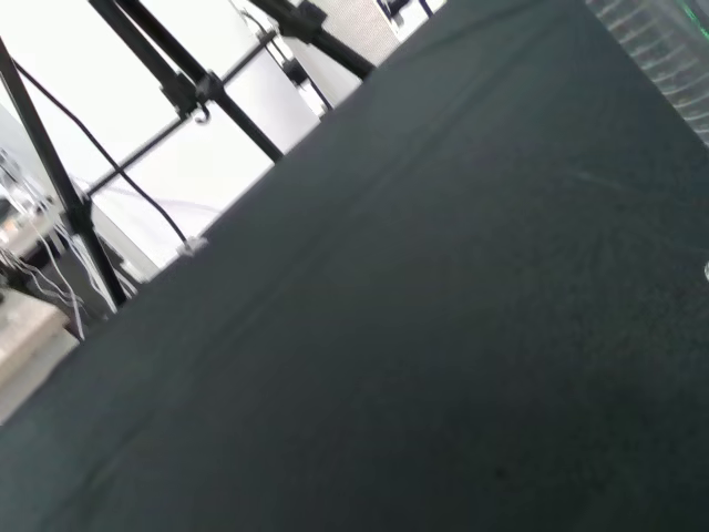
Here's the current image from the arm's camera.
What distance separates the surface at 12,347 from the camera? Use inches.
Close to 30.9in.
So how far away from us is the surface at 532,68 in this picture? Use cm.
It's roughly 38.5cm from the lens.
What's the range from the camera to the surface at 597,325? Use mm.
The depth is 188mm.
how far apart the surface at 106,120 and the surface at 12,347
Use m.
~1.468m
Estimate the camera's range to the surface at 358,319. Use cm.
The depth is 28.0cm.
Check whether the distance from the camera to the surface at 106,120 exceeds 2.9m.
no
